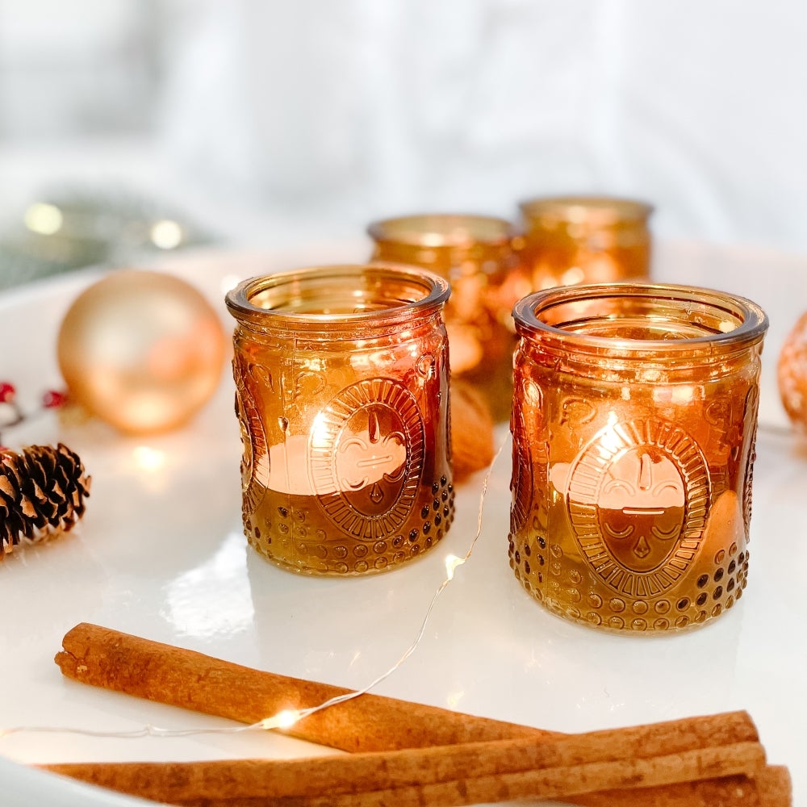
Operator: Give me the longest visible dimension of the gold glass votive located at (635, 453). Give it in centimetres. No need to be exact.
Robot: 9 cm.
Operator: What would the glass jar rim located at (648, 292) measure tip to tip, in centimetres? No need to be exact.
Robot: 7 cm.
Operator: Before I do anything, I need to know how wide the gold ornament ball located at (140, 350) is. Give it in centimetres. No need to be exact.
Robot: 6 cm.
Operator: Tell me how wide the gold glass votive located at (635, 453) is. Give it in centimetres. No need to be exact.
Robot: 6 cm.
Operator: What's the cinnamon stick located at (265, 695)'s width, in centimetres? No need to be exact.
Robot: 1 cm.
